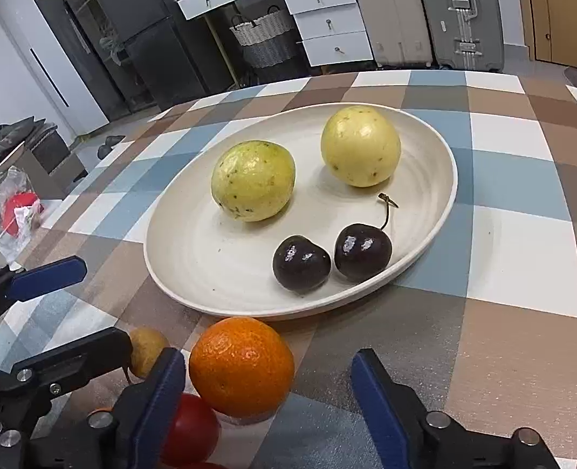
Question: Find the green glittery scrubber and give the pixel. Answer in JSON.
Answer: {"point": null}

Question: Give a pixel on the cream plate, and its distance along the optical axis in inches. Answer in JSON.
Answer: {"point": [198, 273], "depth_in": 8.3}

